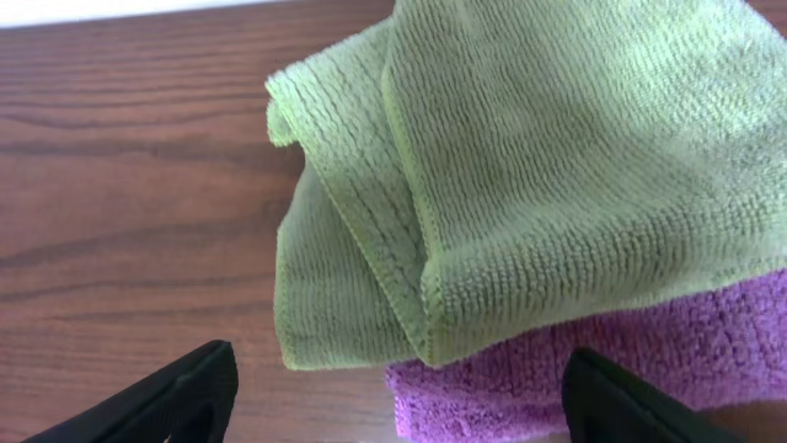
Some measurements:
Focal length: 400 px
1. wrist cam says up or down from the tool axis for the lime-green cloth at x=542, y=137?
up
2. How far the fingers are from the purple cloth at x=701, y=343? No need to be exact.
104 mm
3. how much do we shift the wrist sideways to center the fingers on the lime-green cloth at x=542, y=137
No need to be exact.
44 mm to the right
